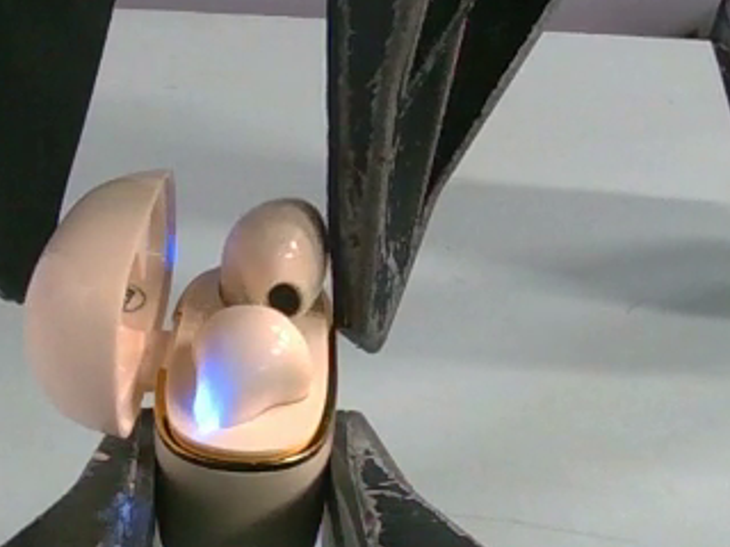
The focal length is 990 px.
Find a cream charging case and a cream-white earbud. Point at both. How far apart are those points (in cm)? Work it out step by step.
Cream charging case: at (108, 352), depth ≈ 11.7 cm
Cream-white earbud: at (270, 256), depth ≈ 13.4 cm
Difference across the image ≈ 2.3 cm
Depth difference = 13.4 - 11.7 = 1.7 cm
Straight-line distance = sqrt(difference across the image^2 + depth difference^2) = sqrt(2.3^2 + 1.7^2) = 2.9 cm
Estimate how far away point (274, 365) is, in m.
0.120
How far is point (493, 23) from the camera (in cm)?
16.4
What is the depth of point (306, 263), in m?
0.136
